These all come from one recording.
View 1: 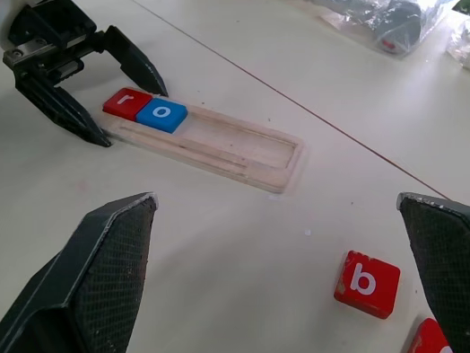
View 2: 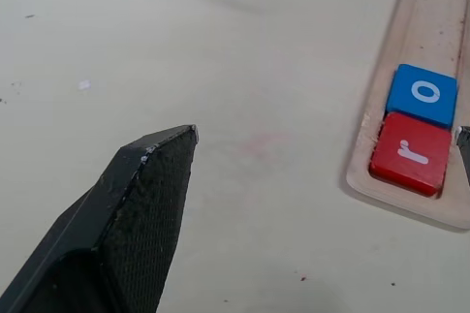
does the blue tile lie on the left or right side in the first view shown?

left

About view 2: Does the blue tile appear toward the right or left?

right

